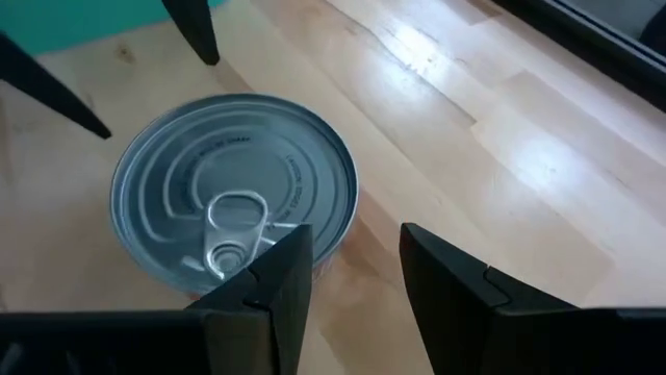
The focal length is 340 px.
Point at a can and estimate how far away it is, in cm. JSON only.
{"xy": [236, 142], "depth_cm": 12.6}
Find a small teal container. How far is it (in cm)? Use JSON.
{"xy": [47, 25], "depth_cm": 17.7}
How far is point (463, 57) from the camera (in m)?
0.237
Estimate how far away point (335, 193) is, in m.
0.122
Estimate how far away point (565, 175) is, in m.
0.188
